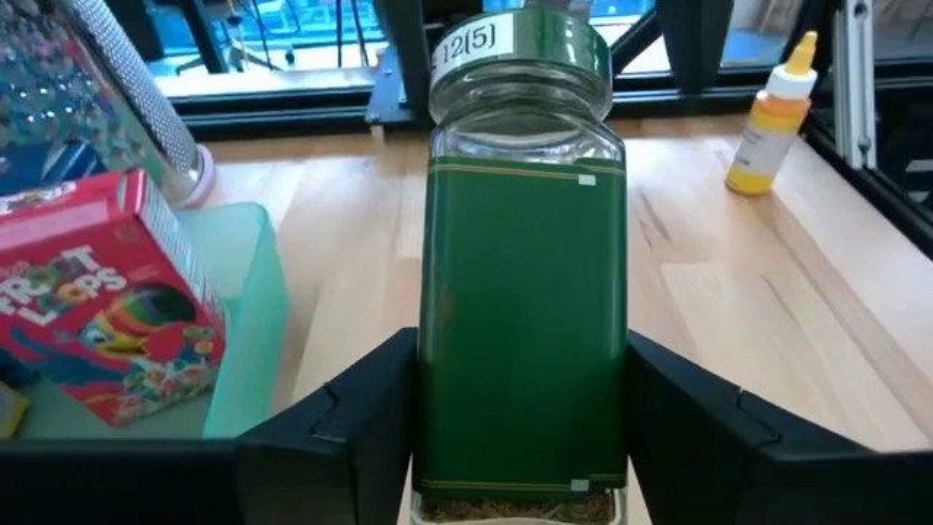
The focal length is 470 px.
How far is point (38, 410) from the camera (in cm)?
26.6
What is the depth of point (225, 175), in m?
0.439
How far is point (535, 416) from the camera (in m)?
0.085
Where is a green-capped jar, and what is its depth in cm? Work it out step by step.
Location: (522, 276)
Endpoints: (425, 253), (625, 255)
Size in pixels = √((625 - 425)² + (255 - 253)²) = 200 px
Real size ≈ 3.9 cm
Distance from the camera = focal length · real size / size in pixels = 470 · 3.9 / 200 = 9.2 cm
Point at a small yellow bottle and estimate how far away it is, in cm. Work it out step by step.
Location: (782, 101)
Endpoints: (755, 102), (801, 124)
Size in pixels = √((801 - 755)² + (124 - 102)²) = 51 px
Real size ≈ 3.5 cm
Distance from the camera = focal length · real size / size in pixels = 470 · 3.5 / 51 = 32.3 cm
